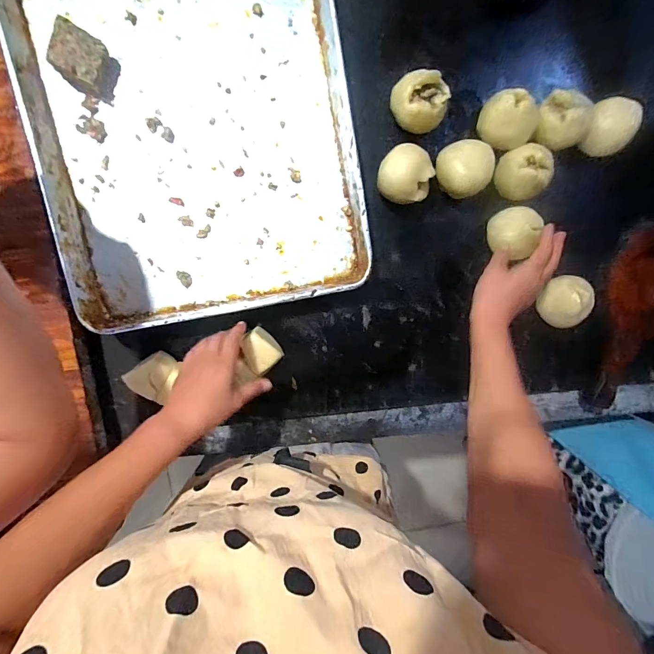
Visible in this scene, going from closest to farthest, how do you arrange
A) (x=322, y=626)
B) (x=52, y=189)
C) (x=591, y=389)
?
(x=322, y=626) < (x=52, y=189) < (x=591, y=389)

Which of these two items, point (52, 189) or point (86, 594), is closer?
point (86, 594)

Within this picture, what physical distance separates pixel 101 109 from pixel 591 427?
997 mm

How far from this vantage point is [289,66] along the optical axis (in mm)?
497

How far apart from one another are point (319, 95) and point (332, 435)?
1.690 ft

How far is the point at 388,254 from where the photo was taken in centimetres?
54.5

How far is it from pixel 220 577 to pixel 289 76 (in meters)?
0.580

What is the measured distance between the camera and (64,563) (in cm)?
26.7

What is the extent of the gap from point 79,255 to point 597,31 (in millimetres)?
800

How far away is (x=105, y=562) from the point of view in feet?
0.778

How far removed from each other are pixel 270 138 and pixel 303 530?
1.601 ft

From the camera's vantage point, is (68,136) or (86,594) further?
(68,136)

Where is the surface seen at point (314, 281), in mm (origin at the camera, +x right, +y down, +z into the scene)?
(-18, -69, 532)

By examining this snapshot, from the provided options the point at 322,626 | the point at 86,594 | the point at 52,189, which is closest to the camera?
the point at 322,626

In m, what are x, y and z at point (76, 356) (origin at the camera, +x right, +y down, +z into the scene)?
(-0.346, 0.041, 0.489)

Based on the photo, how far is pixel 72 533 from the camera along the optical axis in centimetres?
27.5

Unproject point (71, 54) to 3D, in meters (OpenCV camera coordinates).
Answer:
(-0.313, -0.334, 0.435)

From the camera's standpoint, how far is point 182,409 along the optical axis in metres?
0.385

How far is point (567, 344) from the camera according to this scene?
0.585m

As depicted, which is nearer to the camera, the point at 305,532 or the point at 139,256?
the point at 305,532

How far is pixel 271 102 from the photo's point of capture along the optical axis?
499 millimetres

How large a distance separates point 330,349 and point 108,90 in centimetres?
47.0

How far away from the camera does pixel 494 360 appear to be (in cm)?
40.4
